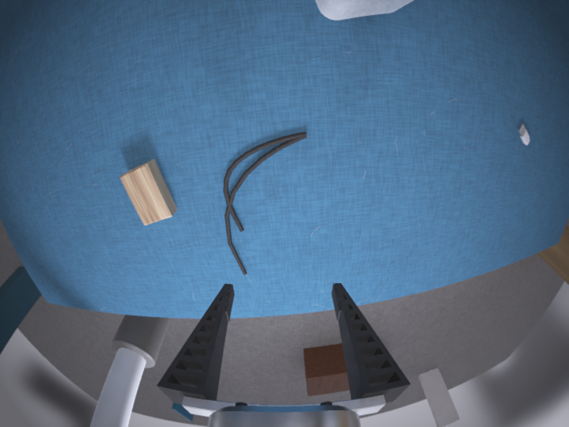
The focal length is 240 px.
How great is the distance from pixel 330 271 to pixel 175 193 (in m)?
0.183

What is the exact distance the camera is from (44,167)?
0.185 meters

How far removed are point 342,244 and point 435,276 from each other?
0.161 meters

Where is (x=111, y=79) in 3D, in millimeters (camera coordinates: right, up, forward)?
(-157, 122, 157)

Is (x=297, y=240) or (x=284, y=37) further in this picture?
(x=297, y=240)

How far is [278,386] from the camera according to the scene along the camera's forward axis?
1.987 meters

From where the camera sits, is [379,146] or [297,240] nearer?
[379,146]

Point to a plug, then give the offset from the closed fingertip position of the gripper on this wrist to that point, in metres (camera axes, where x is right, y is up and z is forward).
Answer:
(523, 134), offset (0.298, 0.152, 0.022)

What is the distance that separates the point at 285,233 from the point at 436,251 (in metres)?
0.194

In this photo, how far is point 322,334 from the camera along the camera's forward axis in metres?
1.563

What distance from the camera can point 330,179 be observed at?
213 mm

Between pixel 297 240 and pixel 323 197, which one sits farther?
pixel 297 240

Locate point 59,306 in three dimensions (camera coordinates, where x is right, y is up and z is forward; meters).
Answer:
(-2.106, -0.870, 1.453)

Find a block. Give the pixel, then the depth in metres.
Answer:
[148,193], 0.192 metres

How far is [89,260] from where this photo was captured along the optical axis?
0.246 metres

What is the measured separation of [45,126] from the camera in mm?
164

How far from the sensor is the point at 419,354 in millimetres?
1917

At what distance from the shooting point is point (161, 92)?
0.169 meters

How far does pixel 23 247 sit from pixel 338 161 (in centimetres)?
50.0
